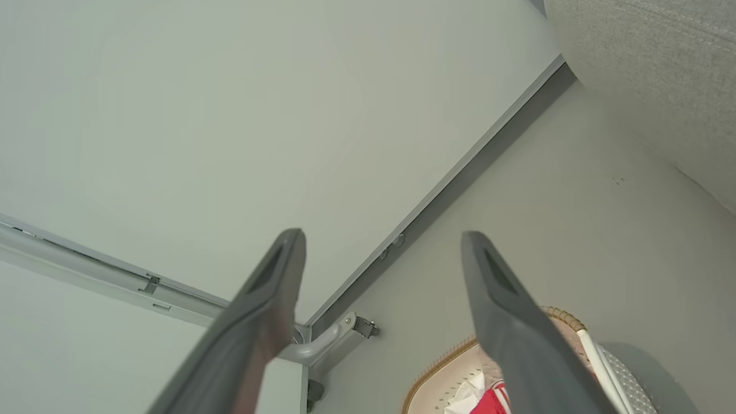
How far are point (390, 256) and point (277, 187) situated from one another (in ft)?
1.218

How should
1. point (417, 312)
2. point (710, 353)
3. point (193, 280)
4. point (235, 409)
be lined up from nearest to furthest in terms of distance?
1. point (235, 409)
2. point (710, 353)
3. point (417, 312)
4. point (193, 280)

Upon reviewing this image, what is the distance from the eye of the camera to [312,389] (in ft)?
3.284

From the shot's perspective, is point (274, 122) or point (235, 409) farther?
point (274, 122)

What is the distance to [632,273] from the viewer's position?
0.506m

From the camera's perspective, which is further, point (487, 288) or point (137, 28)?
point (137, 28)

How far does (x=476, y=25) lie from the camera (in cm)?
67.8

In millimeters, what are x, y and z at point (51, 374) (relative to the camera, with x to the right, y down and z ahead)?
(-545, 289, 647)

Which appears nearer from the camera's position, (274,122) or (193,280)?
(274,122)

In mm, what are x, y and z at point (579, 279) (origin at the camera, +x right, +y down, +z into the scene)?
(311, 108, 567)

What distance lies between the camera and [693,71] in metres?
0.233

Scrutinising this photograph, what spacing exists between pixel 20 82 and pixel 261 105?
417 mm

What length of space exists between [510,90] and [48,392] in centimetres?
97.9

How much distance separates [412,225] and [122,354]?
0.691 metres

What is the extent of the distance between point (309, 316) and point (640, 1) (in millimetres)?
992

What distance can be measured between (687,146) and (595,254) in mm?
308

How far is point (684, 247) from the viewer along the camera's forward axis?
0.468 m

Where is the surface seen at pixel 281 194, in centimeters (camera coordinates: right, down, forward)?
(-18.8, -2.5, 84.5)

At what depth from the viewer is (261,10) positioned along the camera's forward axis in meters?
0.638

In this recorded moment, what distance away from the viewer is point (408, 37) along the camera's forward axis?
0.680 meters

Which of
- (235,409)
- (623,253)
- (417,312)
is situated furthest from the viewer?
(417,312)

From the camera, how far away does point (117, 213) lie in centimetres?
83.5

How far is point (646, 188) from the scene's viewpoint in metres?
0.542
